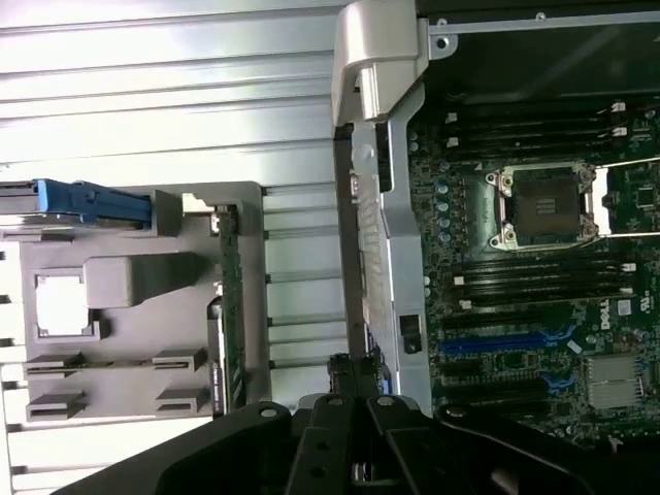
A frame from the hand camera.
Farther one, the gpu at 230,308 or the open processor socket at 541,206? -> the open processor socket
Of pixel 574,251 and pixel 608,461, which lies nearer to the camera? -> pixel 608,461
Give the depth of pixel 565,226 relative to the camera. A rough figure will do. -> 35 centimetres
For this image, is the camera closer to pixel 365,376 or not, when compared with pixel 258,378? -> yep
